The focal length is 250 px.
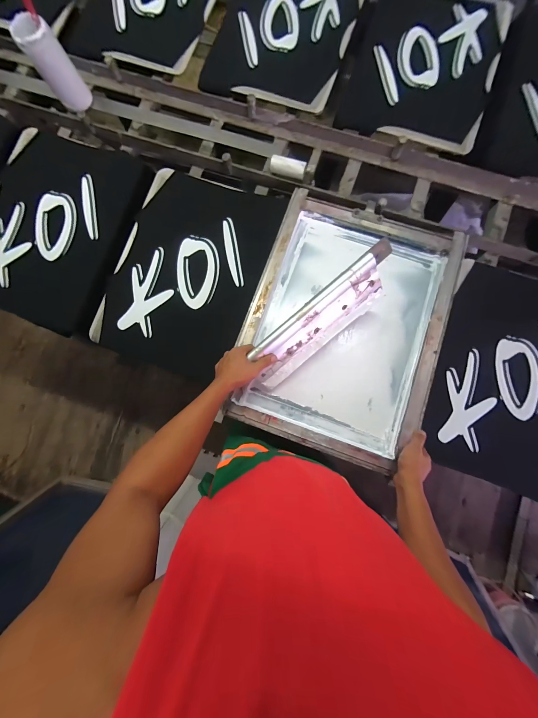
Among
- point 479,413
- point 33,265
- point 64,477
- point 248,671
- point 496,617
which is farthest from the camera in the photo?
point 64,477

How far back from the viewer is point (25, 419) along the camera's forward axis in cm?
150.9

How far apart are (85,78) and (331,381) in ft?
3.949

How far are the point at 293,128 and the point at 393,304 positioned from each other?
623mm

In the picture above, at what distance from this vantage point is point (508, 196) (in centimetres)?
72.5

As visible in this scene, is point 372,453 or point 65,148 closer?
point 372,453

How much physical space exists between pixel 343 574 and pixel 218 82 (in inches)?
48.24

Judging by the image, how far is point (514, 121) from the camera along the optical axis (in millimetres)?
725

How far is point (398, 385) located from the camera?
62.4 centimetres

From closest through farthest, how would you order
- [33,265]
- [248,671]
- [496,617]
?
[248,671], [33,265], [496,617]

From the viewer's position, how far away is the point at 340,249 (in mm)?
698

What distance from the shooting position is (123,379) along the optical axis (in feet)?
4.557

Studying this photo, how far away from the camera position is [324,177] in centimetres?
98.7

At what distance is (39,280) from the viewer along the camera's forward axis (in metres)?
0.727

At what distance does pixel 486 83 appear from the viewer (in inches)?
29.12

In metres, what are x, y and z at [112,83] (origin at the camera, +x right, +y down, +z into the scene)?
(-0.505, -0.889, 0.797)

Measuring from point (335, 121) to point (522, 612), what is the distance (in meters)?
2.162

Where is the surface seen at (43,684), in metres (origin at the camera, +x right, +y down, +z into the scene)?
(-0.118, 0.169, 0.129)

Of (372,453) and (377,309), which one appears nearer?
(372,453)

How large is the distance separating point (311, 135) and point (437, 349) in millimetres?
734

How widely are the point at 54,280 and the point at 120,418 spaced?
3.192 feet

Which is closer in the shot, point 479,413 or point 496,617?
point 479,413

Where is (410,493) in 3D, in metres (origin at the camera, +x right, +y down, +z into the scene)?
(0.275, 0.262, 0.479)
